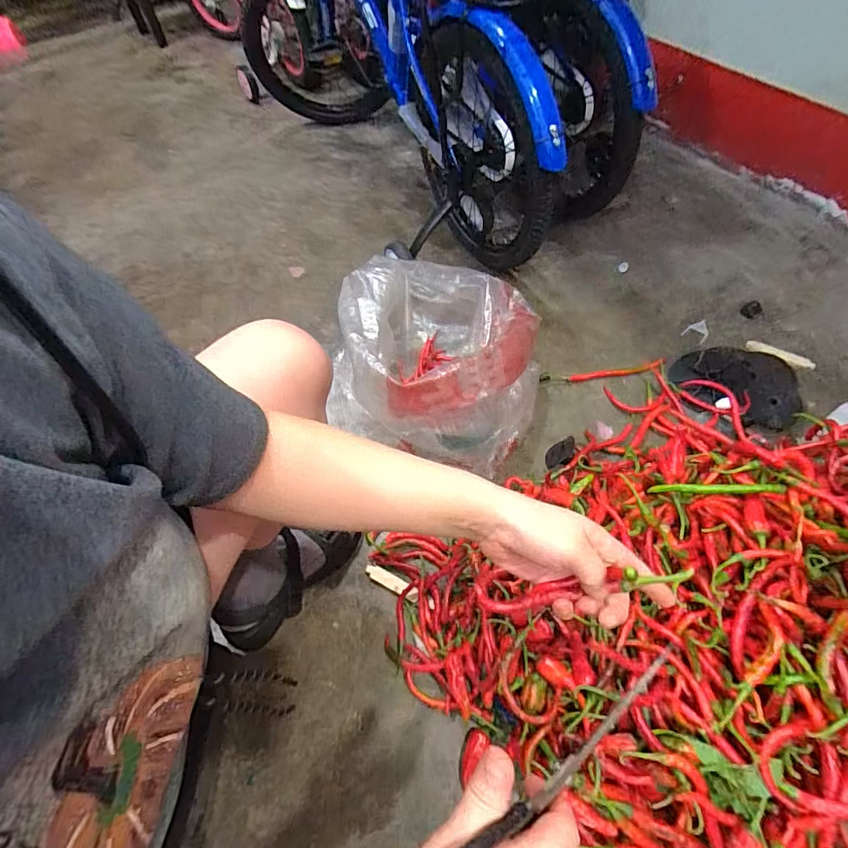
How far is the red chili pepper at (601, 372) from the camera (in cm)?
87.4
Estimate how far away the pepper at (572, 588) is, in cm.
36.4
